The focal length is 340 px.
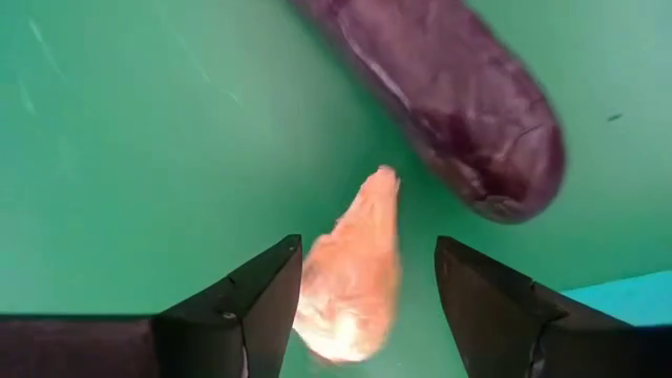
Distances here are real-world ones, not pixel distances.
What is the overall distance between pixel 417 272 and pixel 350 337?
0.04 metres

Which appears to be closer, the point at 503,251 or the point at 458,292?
the point at 458,292

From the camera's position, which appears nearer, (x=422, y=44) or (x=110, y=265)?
(x=422, y=44)

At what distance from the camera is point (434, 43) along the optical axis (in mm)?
91

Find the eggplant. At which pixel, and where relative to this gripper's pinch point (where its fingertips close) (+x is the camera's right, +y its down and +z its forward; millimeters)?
[441,100], offset (18, -45, -15)

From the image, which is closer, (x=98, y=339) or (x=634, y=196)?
(x=98, y=339)

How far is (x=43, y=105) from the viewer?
0.13 metres

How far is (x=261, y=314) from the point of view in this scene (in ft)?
0.23

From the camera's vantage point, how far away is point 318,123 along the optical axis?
12.7 centimetres

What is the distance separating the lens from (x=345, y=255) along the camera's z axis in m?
0.11

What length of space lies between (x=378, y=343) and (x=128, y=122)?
122 mm

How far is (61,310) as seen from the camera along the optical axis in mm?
139

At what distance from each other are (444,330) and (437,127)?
87 mm

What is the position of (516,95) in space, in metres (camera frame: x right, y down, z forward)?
(0.048, -0.027, 0.092)

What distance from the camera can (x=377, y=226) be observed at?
0.11 m

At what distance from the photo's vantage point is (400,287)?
0.14m

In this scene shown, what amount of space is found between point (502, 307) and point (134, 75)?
14.1 cm

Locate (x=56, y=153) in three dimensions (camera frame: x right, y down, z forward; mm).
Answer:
(-110, -15, 131)
